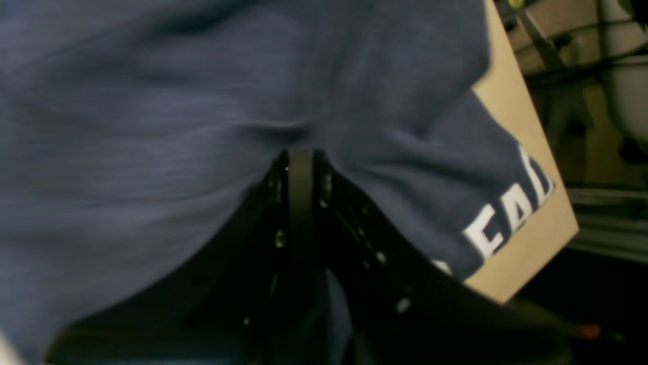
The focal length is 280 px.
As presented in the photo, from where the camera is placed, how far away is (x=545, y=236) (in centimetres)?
17.9

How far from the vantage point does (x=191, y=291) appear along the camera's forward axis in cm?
5.2

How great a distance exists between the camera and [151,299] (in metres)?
0.050
